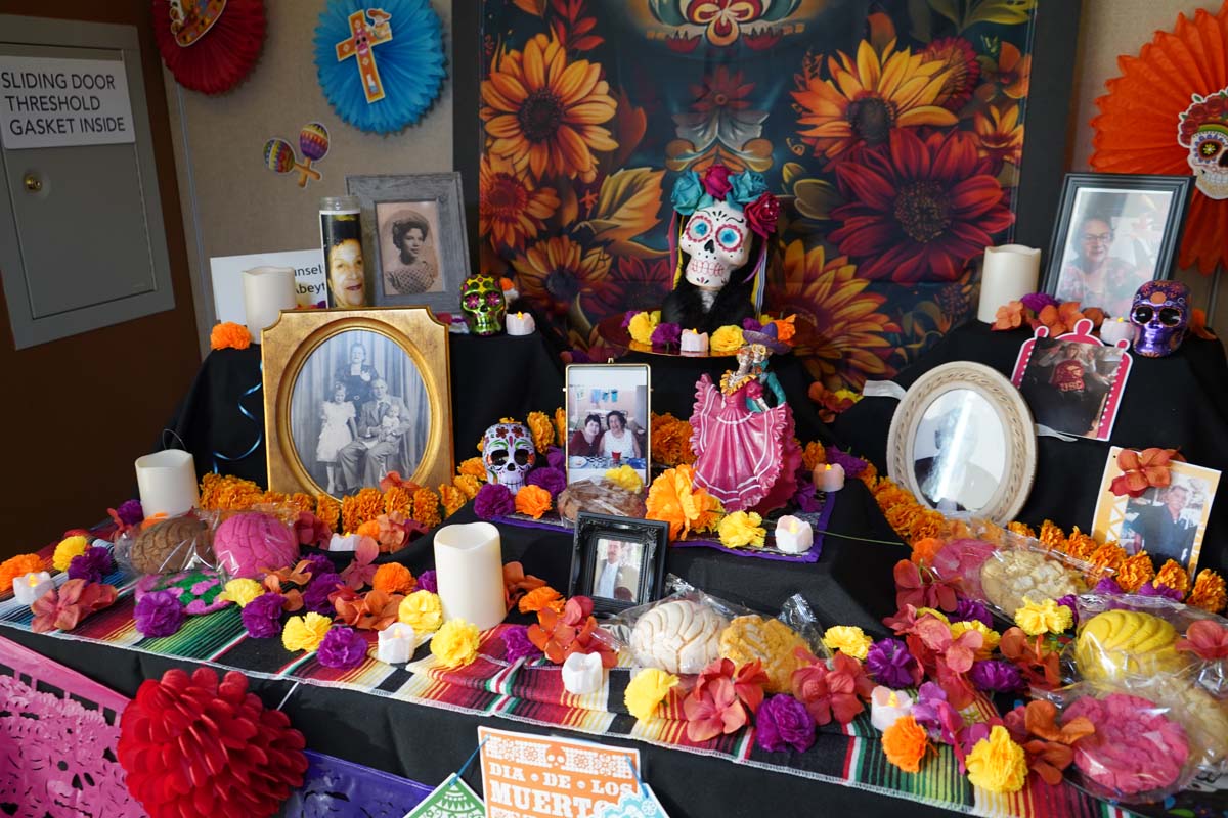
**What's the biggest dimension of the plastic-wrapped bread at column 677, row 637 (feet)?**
0.4

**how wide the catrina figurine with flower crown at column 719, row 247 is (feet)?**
0.5

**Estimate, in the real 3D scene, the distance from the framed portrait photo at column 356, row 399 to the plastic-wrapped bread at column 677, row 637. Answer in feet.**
2.2

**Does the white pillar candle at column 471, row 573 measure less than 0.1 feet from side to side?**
No.

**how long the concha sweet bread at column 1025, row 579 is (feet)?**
0.4

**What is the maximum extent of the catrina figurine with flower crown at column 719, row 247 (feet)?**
0.8

